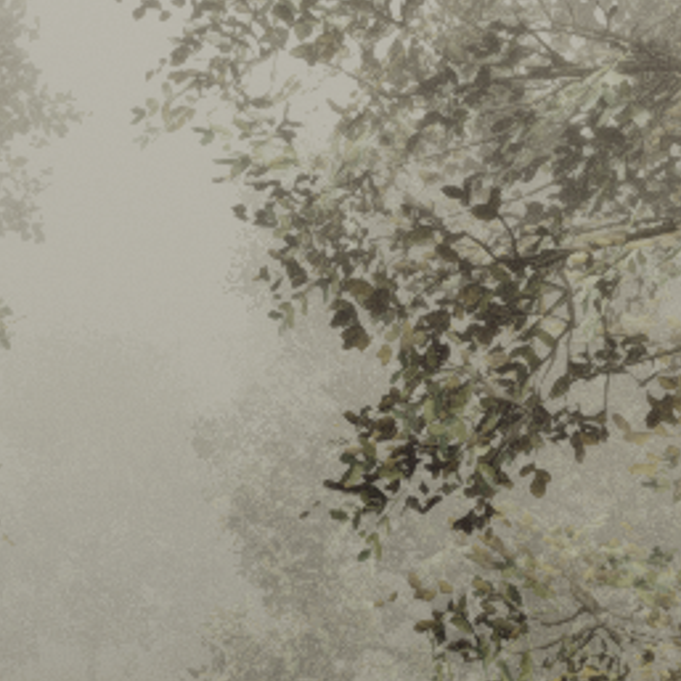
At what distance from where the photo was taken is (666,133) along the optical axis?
17.4 ft

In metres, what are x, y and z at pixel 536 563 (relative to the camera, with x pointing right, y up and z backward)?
(1.24, -1.42, -5.55)

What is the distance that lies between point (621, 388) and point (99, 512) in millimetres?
31603

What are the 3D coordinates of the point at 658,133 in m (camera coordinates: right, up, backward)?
(2.04, 1.34, -5.62)

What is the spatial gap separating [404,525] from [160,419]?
2645 centimetres

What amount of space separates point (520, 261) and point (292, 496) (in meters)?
12.8

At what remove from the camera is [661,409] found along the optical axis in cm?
465

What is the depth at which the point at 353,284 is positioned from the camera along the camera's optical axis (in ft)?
14.7

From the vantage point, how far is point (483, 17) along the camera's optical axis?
20.0 ft

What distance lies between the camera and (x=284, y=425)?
74.6 feet

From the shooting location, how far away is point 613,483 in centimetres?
1814
